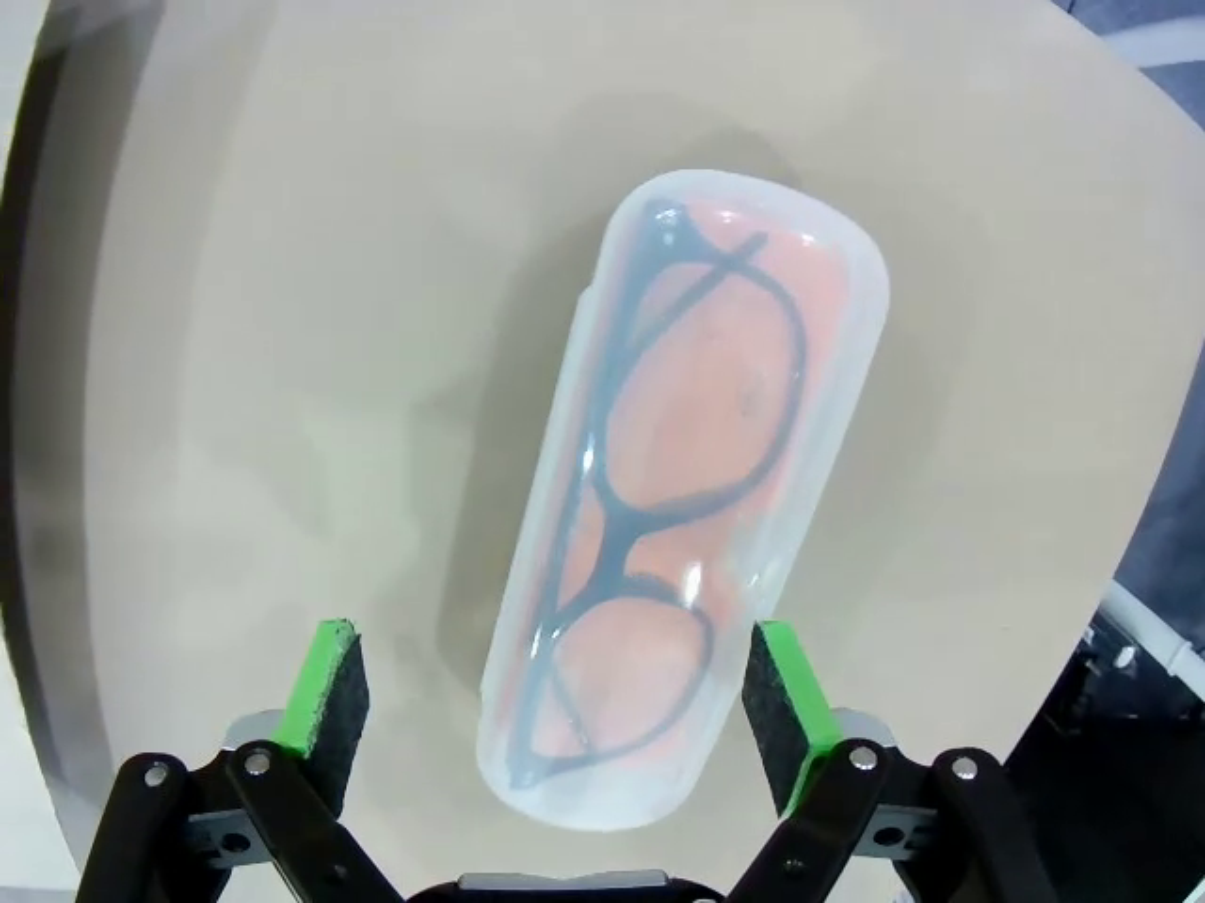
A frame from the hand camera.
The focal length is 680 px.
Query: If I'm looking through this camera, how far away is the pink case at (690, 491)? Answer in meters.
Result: 0.160
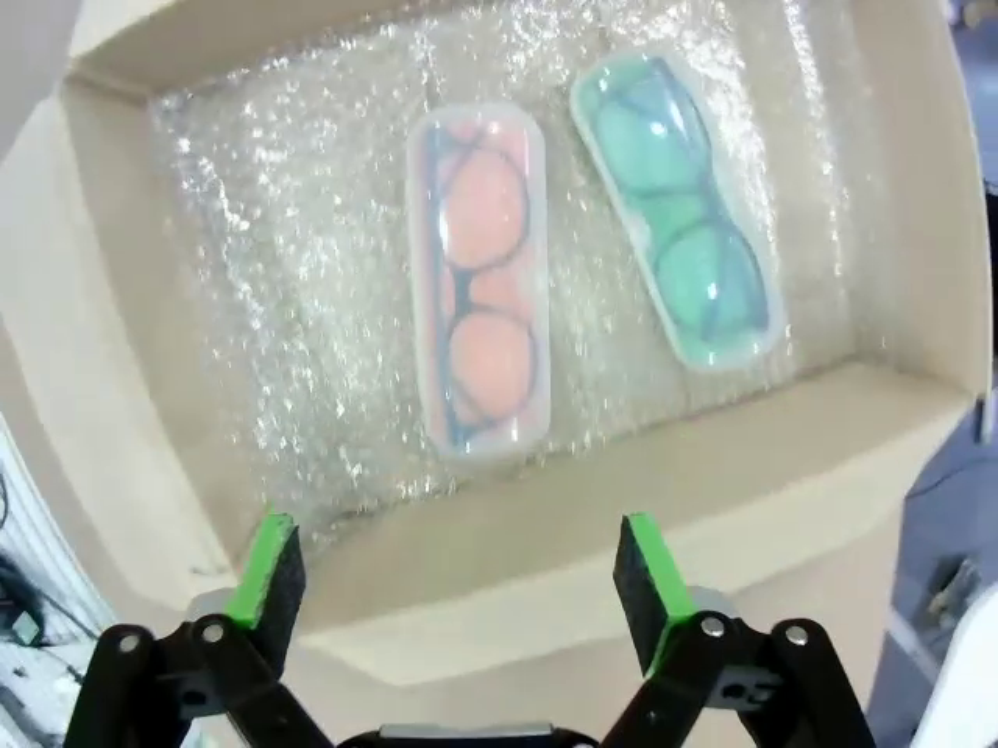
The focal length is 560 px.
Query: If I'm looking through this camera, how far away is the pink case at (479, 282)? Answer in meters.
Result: 0.270
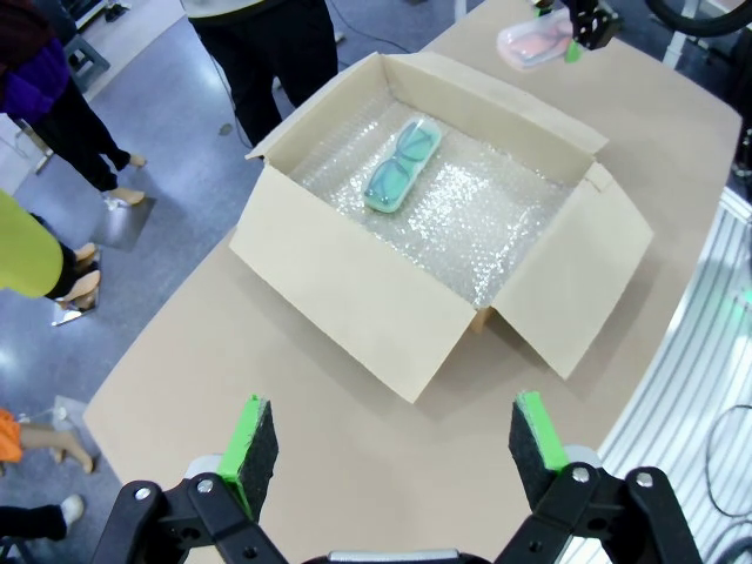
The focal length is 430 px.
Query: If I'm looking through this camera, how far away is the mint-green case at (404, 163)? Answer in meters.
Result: 0.592
